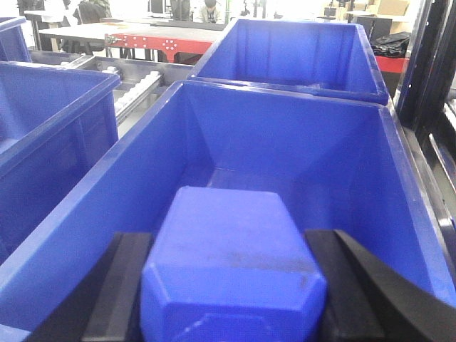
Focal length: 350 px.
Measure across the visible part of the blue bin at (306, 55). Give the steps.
True size ≈ 35.9 cm
Edge pixels: (213, 44), (377, 65)
Size in pixels = √((377 − 213)² + (65 − 44)²) = 165 px
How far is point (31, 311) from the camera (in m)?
0.306
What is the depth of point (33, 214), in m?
0.483
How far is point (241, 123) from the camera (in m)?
0.629
